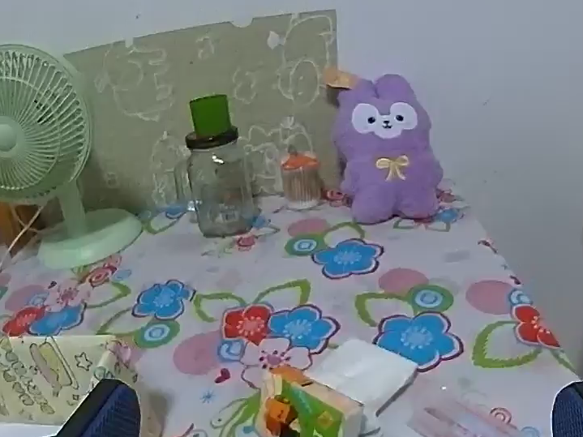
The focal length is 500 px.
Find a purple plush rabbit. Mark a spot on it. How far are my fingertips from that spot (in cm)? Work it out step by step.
Where the fingertips would meet: at (348, 380), depth ≈ 12.9 cm
Purple plush rabbit: at (382, 127), depth ≈ 67.0 cm
Ahead = object depth − fingertip depth = 67.0 − 12.9 = 54.1 cm
Right of the fingertips ≈ 5.0 cm
Down from the fingertips ≈ -19.4 cm
Total distance = √(ahead² + right² + down²) = √(54.1² + 5.0² + (-19.4)²) = 57.7 cm
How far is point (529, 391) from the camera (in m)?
0.372
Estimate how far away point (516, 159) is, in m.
0.811
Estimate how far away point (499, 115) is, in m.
0.776
